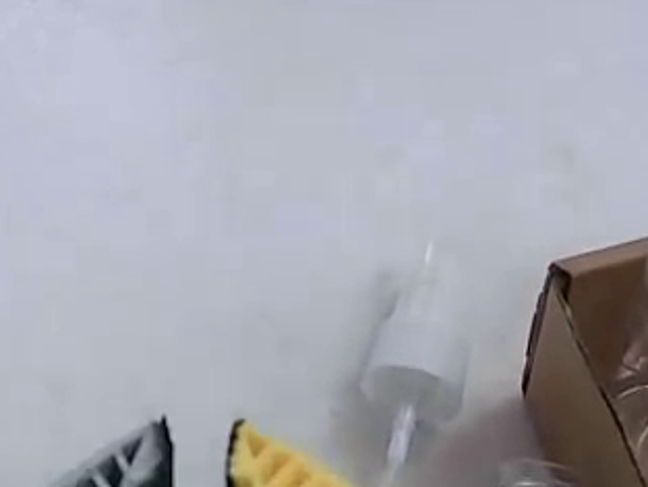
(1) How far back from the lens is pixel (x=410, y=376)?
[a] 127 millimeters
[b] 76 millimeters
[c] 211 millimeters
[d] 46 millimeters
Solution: c
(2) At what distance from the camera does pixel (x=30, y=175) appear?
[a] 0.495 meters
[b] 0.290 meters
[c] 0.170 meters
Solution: b
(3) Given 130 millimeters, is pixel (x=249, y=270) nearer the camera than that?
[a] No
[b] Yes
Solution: a
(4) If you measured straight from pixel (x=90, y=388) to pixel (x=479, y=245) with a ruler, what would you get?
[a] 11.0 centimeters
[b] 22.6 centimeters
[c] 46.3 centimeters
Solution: a
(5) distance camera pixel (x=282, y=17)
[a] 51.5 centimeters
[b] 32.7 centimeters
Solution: b
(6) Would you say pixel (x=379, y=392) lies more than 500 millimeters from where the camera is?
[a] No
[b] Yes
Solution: a
